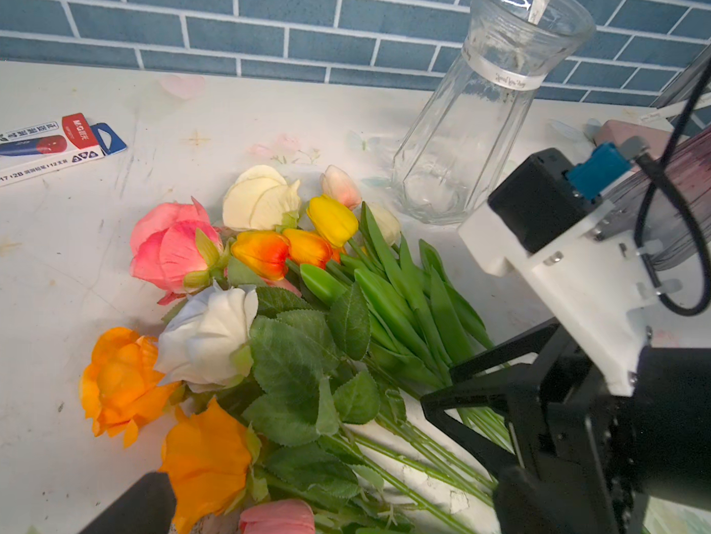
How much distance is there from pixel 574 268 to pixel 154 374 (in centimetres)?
22.7

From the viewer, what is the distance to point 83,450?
0.20 m

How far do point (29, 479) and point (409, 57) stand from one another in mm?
576

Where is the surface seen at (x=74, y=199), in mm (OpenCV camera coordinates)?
(-253, -57, 294)

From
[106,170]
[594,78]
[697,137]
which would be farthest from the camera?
[594,78]

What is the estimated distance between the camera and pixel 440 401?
210 millimetres

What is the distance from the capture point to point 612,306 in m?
0.14

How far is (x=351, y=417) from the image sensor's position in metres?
0.23

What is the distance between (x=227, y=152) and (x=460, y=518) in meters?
0.38

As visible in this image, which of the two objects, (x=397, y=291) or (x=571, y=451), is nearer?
(x=571, y=451)

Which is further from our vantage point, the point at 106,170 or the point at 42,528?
the point at 106,170

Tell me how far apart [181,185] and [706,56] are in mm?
841

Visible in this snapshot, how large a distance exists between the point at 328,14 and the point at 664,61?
22.77 inches

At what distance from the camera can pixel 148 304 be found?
261mm

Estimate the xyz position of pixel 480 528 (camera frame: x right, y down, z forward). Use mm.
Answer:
(86, 170, 238)

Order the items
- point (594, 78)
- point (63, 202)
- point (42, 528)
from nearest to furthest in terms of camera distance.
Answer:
1. point (42, 528)
2. point (63, 202)
3. point (594, 78)

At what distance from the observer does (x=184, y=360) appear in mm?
189

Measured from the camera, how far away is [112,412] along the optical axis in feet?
0.62

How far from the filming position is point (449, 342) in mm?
278

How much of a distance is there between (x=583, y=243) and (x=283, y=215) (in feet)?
0.70

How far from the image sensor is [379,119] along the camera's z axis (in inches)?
18.15

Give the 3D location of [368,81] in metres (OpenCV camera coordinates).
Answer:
(0.016, -0.253, 0.516)

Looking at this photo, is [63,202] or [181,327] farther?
[63,202]
